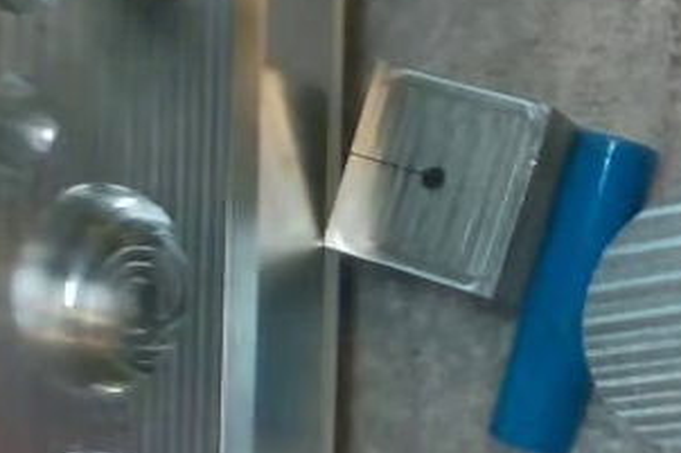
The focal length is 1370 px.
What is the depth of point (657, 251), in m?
0.255
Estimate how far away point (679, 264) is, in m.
0.253
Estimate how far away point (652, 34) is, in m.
0.285
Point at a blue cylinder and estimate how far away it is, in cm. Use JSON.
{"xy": [605, 179], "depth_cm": 26.9}
